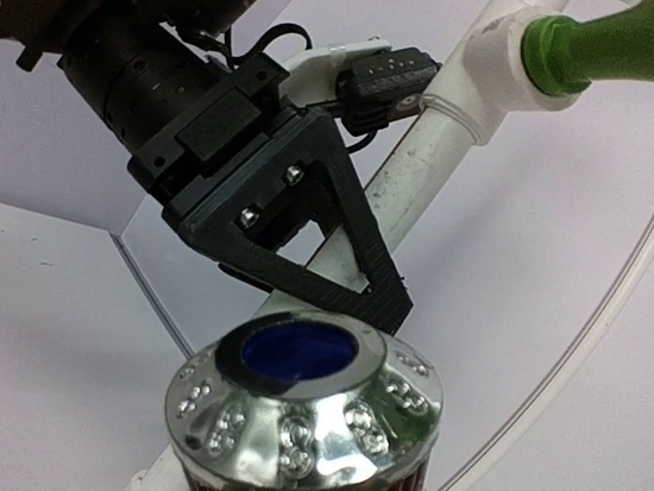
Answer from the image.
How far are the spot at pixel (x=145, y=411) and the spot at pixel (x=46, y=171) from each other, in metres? 0.476 metres
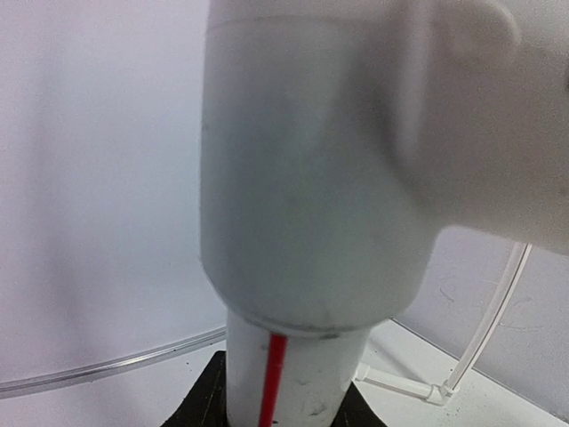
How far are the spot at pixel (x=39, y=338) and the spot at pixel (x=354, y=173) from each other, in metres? 0.549 metres
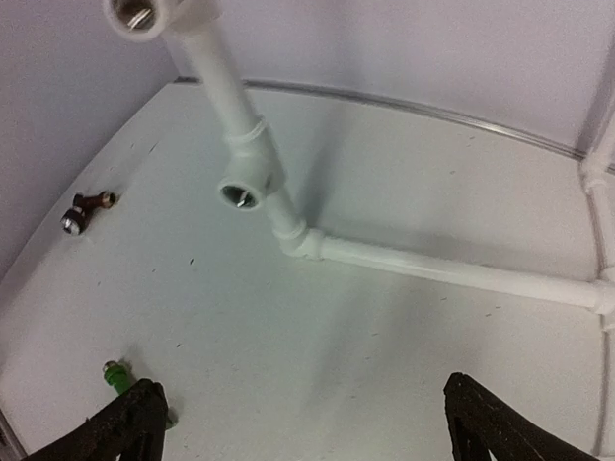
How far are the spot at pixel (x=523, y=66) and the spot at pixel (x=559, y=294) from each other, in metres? 0.300 metres
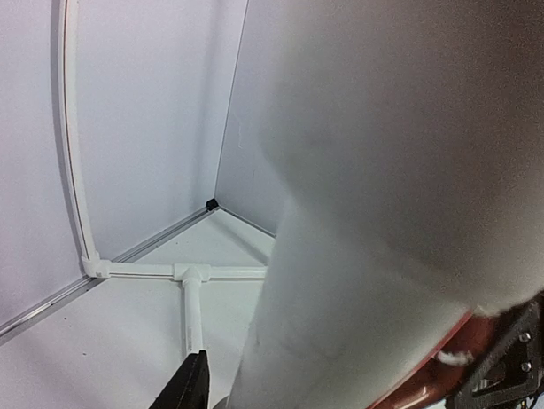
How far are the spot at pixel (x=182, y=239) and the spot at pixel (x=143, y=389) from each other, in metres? 0.310 metres
